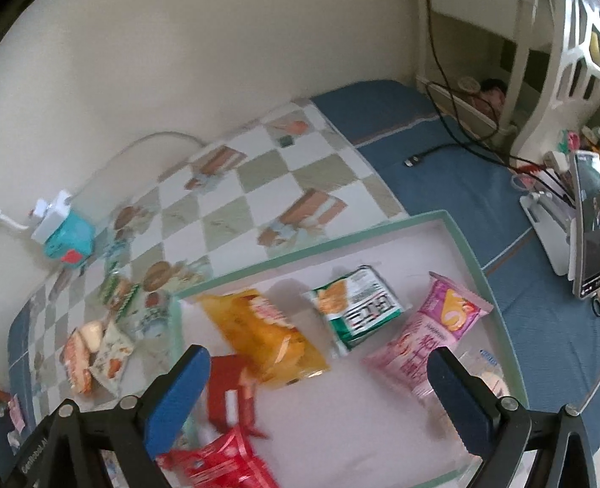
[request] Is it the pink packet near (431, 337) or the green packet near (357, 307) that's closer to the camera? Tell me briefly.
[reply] Going with the pink packet.
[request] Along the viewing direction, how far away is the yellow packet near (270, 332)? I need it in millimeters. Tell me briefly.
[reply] Its depth is about 187 millimeters.
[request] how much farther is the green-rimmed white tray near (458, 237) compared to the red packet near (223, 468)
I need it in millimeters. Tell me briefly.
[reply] By about 78 millimeters.
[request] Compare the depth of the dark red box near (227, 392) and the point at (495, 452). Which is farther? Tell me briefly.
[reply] The dark red box near (227, 392).
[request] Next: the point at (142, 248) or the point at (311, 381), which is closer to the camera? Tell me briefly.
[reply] It looks like the point at (311, 381) is nearer.
